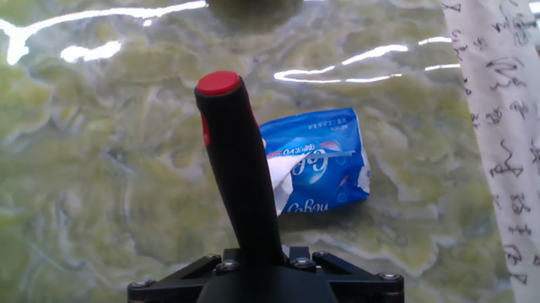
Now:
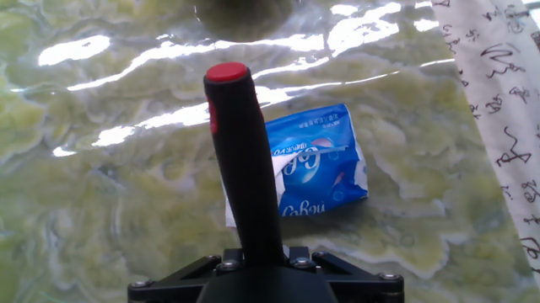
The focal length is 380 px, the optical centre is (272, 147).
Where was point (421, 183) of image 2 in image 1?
[418, 187]
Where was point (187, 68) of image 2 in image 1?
[197, 57]
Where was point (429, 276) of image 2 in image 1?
[418, 274]
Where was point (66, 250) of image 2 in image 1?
[75, 228]
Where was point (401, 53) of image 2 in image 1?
[409, 57]
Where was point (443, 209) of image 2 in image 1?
[436, 213]
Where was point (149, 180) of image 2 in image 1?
[158, 167]
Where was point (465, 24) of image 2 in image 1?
[474, 31]
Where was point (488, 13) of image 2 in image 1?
[497, 24]
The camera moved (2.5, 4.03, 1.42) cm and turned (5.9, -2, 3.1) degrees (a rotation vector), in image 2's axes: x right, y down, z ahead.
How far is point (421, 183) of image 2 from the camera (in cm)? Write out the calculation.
In image 1: (418, 187)
Lens distortion: small
Corrected for the turn = (418, 187) rotated by (-5.9, 2, -3.1) degrees = (439, 219)
Shift in y = 219 - 183 = 36 px
Pixels from centre = 219 - 147 = 72 px
Depth = (focal length × move down - pixels from centre × move ahead) / shift = (380 × 4.03 - 72 × 1.42) / 36 = (1531.4 - 102.24) / 36 = 1429.16 / 36 = 39.7 cm
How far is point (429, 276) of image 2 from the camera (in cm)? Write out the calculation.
In image 1: (418, 274)
Lens distortion: small
Corrected for the turn = (418, 274) rotated by (-5.9, 2, -3.1) degrees = (448, 312)
Shift in y = 312 - 276 = 36 px
Pixels from centre = 312 - 147 = 165 px
Depth = (focal length × move down - pixels from centre × move ahead) / shift = (380 × 4.03 - 165 × 1.42) / 36 = (1531.4 - 234.3) / 36 = 1297.1 / 36 = 36.0 cm
